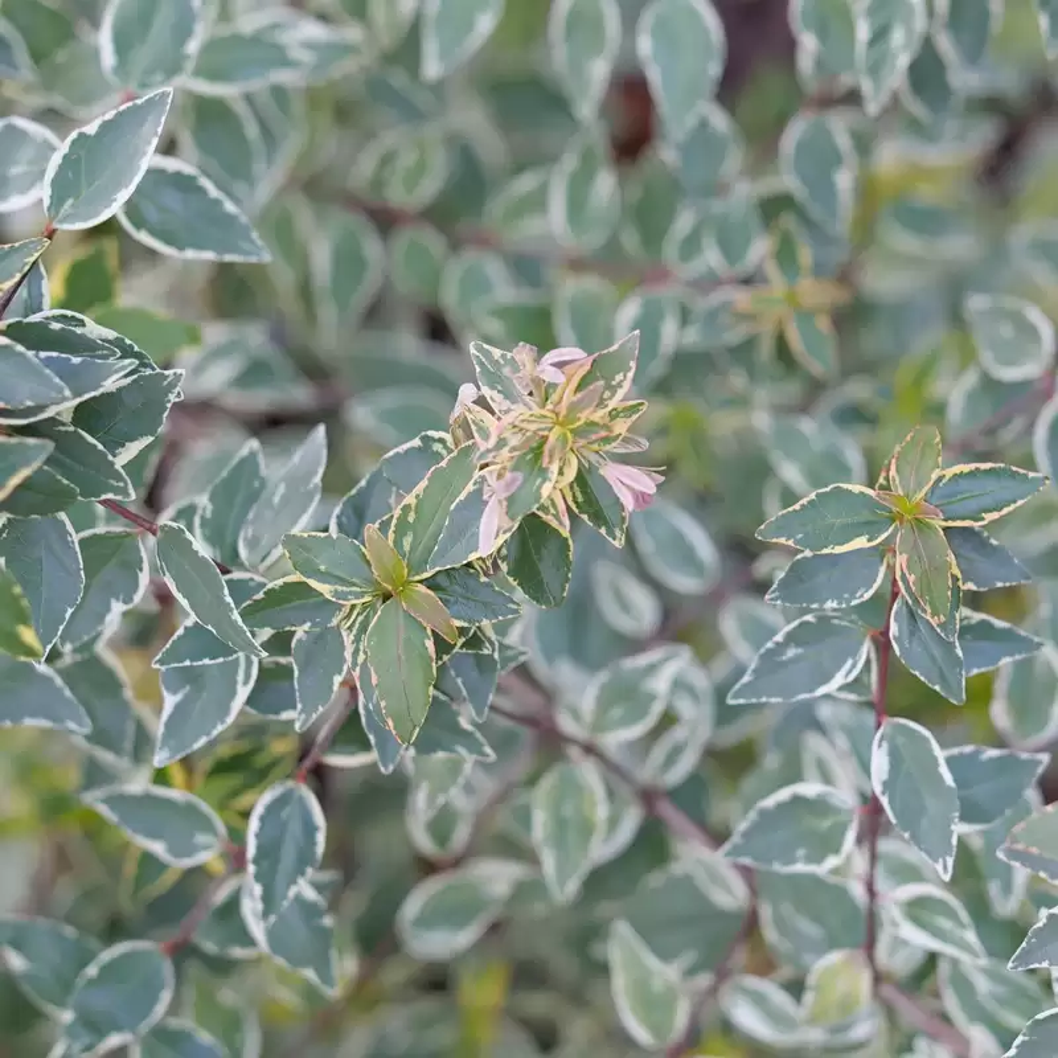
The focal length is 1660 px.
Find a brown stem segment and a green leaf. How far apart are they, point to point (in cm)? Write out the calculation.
Brown stem segment: pixel (876, 803), depth ≈ 33.7 cm
Green leaf: pixel (917, 790), depth ≈ 31.2 cm
Offset across the image ≈ 0.7 cm
Depth offset = 33.7 - 31.2 = 2.5 cm
Distance = √(offset across the image² + depth offset²) = √(0.7² + 2.5²) = 2.6 cm
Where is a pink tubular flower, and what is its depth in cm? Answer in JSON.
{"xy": [495, 507], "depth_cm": 27.8}
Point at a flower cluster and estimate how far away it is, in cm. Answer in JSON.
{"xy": [556, 438], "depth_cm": 27.6}
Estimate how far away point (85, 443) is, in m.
0.297
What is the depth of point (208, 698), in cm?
32.4
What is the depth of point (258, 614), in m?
0.303
